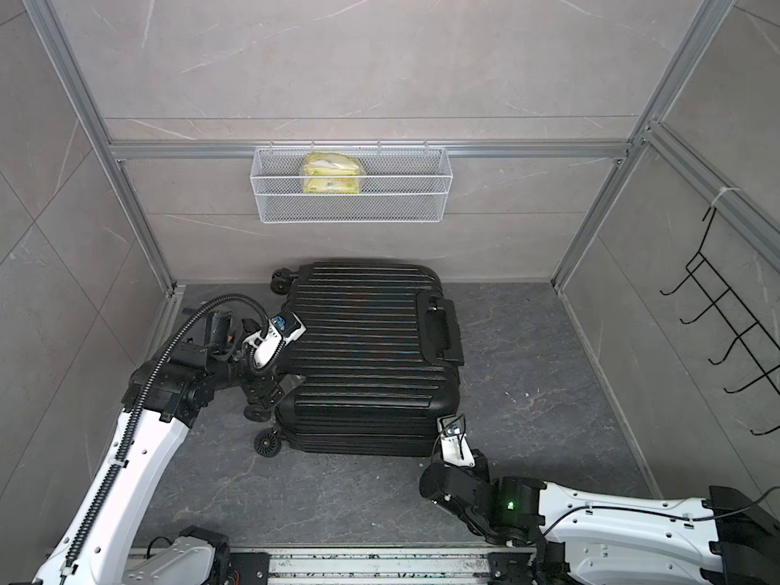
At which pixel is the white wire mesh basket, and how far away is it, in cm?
(311, 185), 88.1 cm
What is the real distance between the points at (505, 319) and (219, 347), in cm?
87.1
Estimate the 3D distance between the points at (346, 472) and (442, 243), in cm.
67.5
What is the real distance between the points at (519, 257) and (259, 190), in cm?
76.9
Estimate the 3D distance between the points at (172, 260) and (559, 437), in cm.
113.2
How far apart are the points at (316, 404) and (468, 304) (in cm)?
63.0
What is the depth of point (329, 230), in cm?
113.3
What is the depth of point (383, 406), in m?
0.745
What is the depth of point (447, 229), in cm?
113.4
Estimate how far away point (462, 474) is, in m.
0.605
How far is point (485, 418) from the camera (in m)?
0.956
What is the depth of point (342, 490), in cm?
85.3
